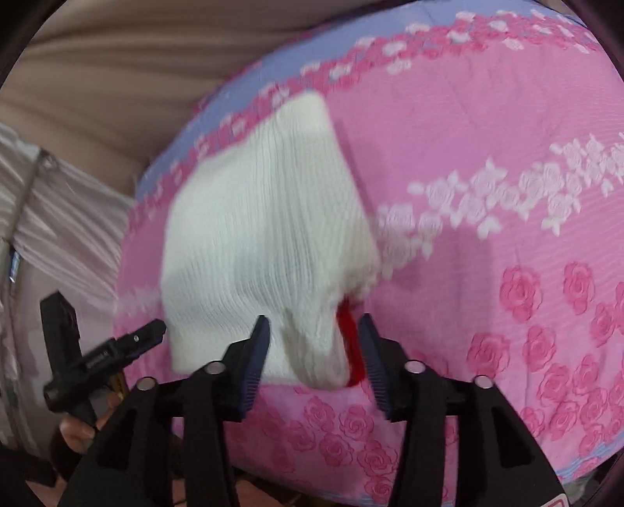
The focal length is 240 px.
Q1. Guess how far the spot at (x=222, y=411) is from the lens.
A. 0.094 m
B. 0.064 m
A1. B.

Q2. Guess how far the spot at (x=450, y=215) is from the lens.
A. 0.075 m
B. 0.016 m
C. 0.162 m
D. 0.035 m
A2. C.

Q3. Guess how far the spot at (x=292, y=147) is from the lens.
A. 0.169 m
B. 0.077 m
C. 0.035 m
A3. A.

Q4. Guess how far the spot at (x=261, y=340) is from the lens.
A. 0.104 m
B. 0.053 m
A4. A.

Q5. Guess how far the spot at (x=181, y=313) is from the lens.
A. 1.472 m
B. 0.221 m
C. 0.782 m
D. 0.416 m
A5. B.

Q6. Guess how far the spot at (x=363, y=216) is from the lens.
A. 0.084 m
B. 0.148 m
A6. B.

